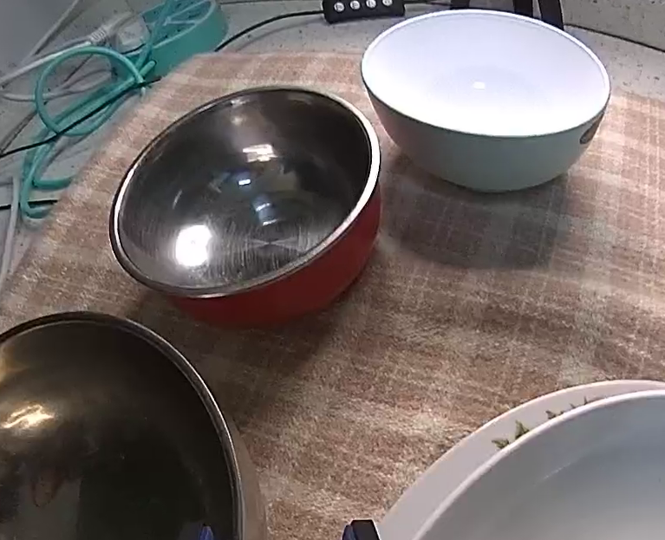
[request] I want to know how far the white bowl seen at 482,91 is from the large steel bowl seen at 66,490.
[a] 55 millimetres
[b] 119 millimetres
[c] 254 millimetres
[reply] c
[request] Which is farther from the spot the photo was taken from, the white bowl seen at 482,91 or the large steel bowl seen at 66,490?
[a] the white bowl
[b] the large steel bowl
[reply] a
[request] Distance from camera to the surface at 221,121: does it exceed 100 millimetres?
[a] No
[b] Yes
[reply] b
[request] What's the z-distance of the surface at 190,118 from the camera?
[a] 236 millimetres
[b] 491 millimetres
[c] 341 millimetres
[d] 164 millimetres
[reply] a
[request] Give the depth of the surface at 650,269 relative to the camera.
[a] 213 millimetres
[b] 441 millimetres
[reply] a
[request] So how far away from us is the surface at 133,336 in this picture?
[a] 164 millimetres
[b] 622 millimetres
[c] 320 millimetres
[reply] a
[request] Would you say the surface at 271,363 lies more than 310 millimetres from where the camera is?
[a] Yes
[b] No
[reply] b
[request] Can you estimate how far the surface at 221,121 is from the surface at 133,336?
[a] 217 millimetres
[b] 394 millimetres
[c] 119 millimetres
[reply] c
